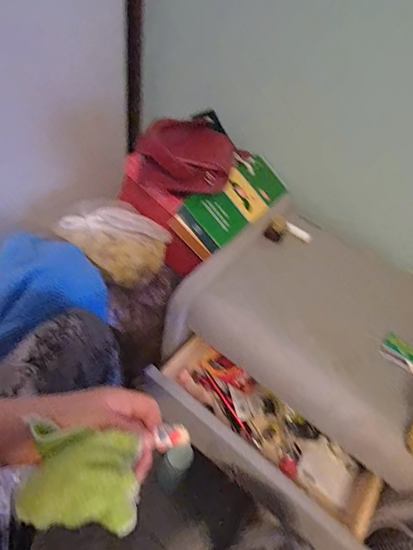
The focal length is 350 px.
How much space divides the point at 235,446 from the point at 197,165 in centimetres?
46.8

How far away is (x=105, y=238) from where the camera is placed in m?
0.729

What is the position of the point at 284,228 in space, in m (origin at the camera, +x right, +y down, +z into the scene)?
(0.155, -0.093, 0.703)

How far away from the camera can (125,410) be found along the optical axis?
34.9cm

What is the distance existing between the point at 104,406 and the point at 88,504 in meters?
0.095

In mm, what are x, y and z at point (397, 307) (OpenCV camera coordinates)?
(409, 70, 753)

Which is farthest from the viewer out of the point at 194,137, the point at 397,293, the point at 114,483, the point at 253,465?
the point at 397,293

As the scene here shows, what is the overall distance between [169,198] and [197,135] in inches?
5.66

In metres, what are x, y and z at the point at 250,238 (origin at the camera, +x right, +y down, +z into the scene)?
(0.084, -0.071, 0.680)

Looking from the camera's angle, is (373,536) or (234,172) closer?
(373,536)

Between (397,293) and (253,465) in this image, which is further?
(397,293)

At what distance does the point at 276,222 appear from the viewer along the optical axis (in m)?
0.700

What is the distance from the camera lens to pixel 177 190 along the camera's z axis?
0.655 metres

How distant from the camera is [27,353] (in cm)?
45.3

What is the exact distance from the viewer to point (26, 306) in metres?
0.584

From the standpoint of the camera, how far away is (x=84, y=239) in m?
0.727

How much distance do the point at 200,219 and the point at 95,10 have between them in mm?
614

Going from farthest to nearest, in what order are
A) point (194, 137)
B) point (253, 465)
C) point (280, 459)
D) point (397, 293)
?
point (397, 293)
point (194, 137)
point (280, 459)
point (253, 465)

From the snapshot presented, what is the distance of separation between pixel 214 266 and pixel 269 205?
0.759ft

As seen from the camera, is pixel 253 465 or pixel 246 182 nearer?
pixel 253 465

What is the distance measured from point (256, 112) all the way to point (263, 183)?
0.181 m

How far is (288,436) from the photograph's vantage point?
61.6 centimetres

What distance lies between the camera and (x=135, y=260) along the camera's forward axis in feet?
2.481
